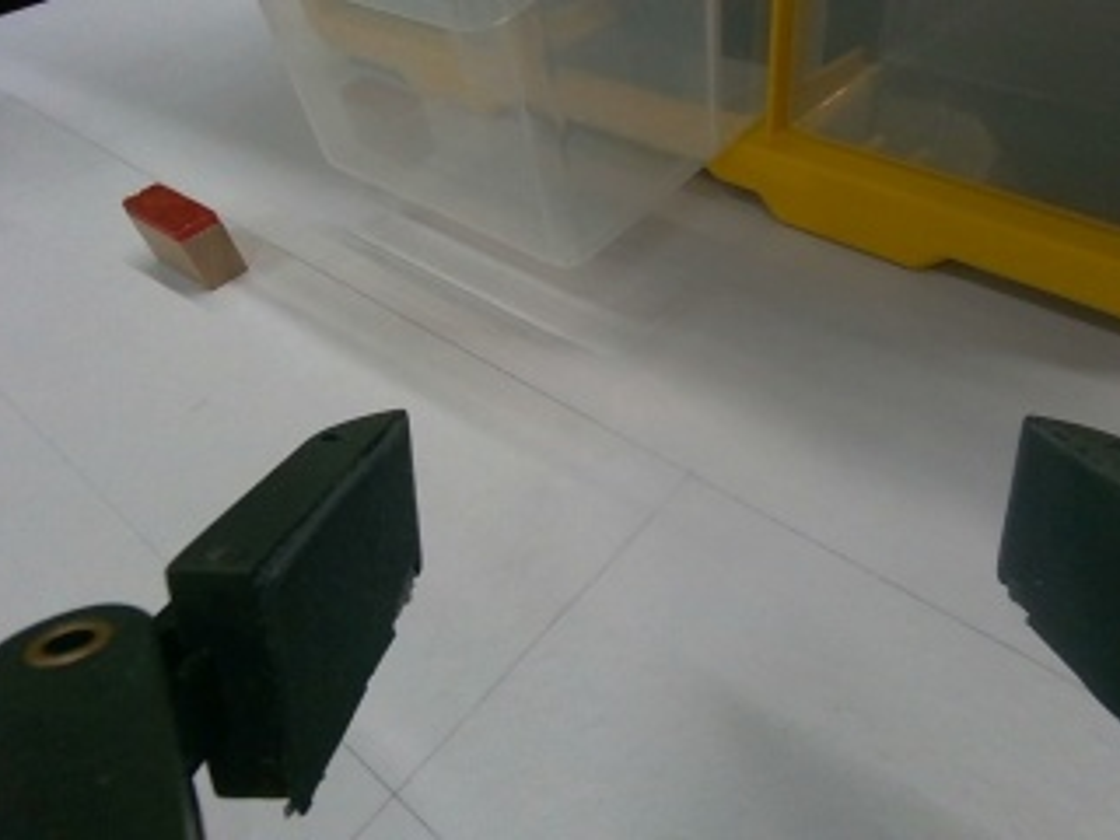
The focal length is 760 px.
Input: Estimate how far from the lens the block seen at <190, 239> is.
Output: Estimated at 9.4 inches.
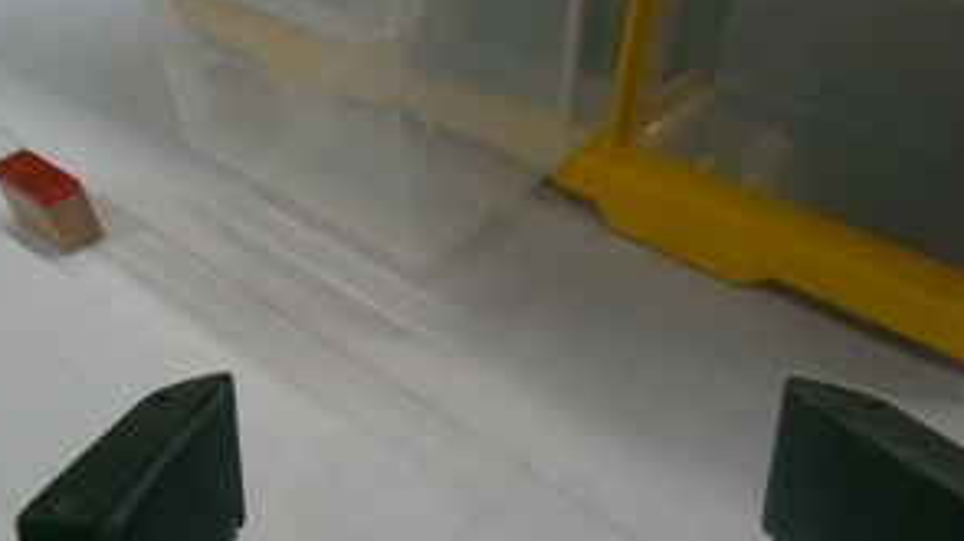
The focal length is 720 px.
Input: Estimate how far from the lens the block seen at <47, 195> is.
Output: Estimated at 9.2 inches.
